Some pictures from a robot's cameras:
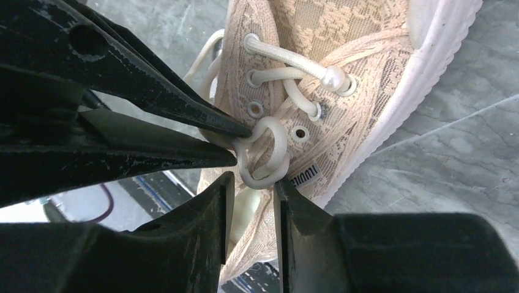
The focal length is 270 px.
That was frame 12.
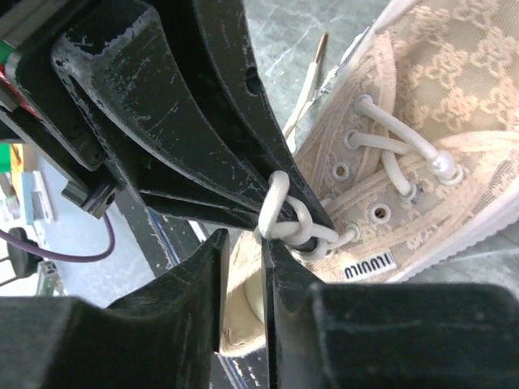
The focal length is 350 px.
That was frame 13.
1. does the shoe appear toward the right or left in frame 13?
right
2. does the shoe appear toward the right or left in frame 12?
right
